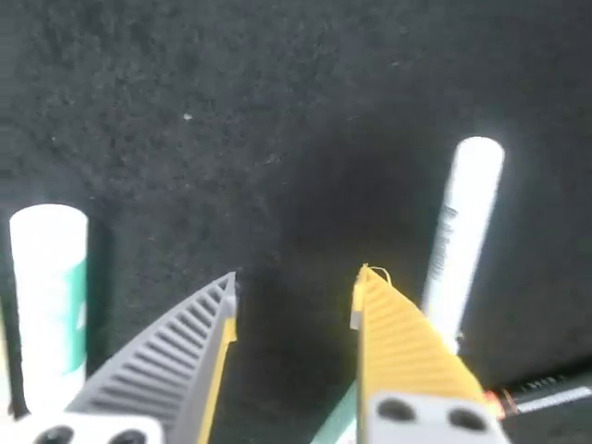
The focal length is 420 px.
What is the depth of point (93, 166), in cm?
13.4
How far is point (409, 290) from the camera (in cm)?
15.5
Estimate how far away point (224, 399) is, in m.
0.182
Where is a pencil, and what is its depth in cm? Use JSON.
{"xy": [547, 395], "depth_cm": 16.8}
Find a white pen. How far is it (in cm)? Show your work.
Position in the image: (467, 231)
Endpoints: (436, 237), (481, 248)
Size in pixels = √((481 − 436)² + (248 − 237)²) = 46 px
Physical size ≈ 1.6 cm
Depth = focal length × physical size / size in pixels = 420 × 1.6 / 46 = 14.6 cm
